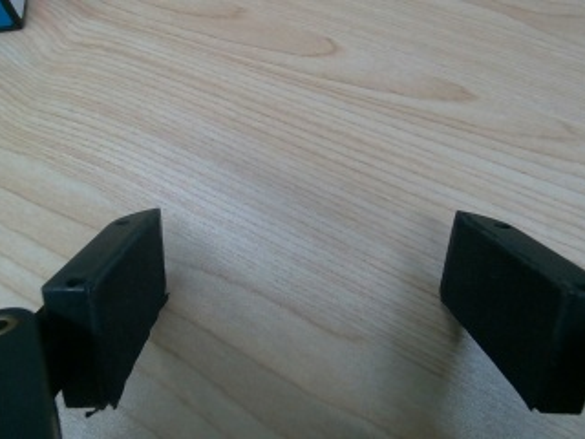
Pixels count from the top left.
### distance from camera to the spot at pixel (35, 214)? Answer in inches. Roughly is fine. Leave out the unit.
4

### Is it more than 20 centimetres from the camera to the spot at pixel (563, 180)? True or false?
false

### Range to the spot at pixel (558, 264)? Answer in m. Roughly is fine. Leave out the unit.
0.07

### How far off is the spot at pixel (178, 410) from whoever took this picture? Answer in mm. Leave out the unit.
88

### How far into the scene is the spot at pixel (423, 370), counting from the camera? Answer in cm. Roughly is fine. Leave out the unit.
10

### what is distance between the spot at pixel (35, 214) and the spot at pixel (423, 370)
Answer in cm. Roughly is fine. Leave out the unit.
11

